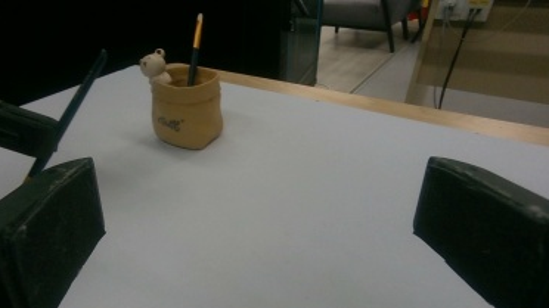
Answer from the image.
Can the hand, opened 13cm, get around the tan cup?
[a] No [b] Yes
b
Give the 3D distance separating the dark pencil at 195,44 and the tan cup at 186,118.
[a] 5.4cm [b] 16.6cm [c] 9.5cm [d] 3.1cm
c
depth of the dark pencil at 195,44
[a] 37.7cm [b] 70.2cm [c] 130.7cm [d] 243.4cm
a
